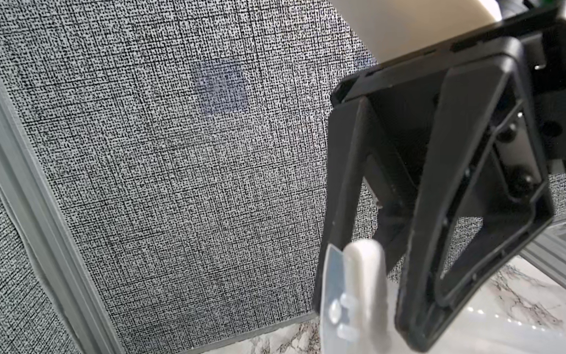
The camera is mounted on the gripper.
The spot at pixel x=474, y=34 appears at a camera distance of 5 inches.
The estimated distance from the spot at pixel x=51, y=86 to the spot at pixel x=474, y=34 is 21 inches.
Straight-line distance, the spot at pixel x=295, y=230 to the spot at pixel x=28, y=75: 16 inches.
The spot at pixel x=295, y=230 appears at a camera distance of 24 inches.
